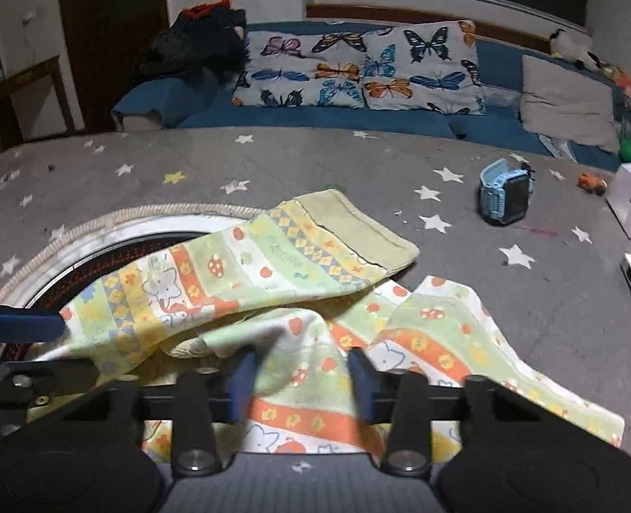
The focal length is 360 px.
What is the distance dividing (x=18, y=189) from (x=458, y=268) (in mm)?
526

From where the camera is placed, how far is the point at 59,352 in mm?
152

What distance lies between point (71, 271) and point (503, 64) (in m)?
1.94

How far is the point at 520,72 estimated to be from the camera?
4.778ft

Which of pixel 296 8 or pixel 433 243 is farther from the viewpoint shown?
pixel 296 8

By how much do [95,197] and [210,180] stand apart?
12.9 centimetres

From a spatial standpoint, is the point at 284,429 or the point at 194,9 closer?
the point at 284,429

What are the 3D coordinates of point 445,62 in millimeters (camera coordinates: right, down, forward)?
(615, -913, 1440)

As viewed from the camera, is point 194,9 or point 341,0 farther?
point 341,0

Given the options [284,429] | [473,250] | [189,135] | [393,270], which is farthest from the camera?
[189,135]

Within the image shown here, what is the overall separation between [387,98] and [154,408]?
162.2cm

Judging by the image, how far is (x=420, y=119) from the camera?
1.40 meters

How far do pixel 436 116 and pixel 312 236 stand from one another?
1.44 metres

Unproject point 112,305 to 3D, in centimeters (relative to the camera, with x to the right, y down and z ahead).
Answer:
(-11.7, 2.8, 18.4)

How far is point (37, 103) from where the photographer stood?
1.99 m

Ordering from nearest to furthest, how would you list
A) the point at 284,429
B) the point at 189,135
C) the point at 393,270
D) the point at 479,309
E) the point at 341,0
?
the point at 284,429 < the point at 479,309 < the point at 393,270 < the point at 189,135 < the point at 341,0

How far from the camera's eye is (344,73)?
1.51m

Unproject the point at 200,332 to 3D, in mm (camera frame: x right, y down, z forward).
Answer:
(-57, 37, 170)

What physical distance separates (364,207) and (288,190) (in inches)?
2.78

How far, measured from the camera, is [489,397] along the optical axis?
0.08 m

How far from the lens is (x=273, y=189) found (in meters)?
0.32

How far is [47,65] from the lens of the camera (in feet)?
5.57

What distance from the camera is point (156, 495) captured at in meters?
0.04
